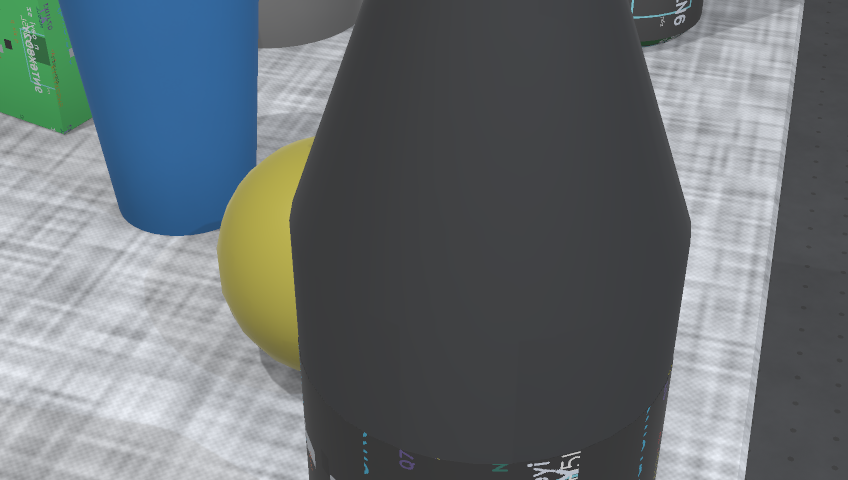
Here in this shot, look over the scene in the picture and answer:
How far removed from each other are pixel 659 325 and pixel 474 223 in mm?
35

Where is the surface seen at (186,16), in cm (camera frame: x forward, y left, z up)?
(36.8, 7.2, 6.7)

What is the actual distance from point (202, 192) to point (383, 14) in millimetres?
264

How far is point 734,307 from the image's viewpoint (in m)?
0.387

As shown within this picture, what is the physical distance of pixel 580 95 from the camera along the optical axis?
0.154 metres

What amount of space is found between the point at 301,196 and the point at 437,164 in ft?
0.098

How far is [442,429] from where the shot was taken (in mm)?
170

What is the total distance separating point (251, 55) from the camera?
1.308 feet

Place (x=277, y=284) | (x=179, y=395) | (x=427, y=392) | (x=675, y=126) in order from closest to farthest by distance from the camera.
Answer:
(x=427, y=392), (x=277, y=284), (x=179, y=395), (x=675, y=126)

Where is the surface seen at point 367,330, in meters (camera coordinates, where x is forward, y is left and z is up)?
(0.166, 0.008, -0.012)

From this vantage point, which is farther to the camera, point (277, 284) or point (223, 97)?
point (223, 97)

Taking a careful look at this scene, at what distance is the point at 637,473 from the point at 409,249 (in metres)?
0.058

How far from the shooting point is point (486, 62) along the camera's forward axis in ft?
0.492

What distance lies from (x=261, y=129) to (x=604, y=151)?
13.22 inches

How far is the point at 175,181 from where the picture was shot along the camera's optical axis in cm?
40.5

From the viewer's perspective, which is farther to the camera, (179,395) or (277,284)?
(179,395)

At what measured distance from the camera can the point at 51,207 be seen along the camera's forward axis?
17.12 inches

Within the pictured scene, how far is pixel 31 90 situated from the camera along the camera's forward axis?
1.550 feet

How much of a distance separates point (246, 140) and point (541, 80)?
0.898 ft

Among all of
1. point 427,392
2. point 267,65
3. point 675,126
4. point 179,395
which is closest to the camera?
point 427,392

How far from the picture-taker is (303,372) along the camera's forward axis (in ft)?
0.626

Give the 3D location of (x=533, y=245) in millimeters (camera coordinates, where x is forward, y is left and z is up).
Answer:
(157, -14, -1)

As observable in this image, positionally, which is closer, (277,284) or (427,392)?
(427,392)
